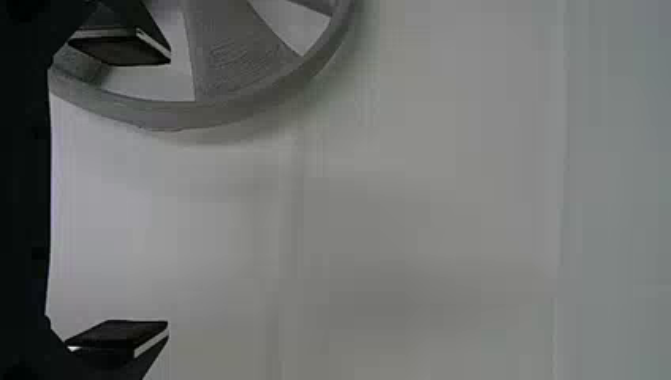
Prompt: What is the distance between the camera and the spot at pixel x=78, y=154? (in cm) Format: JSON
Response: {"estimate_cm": 25.9}

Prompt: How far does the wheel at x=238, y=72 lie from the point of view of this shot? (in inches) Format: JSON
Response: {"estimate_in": 10.6}

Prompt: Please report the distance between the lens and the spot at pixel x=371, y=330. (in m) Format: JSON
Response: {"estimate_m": 0.308}

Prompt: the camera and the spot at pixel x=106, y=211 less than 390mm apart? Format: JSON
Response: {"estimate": true}

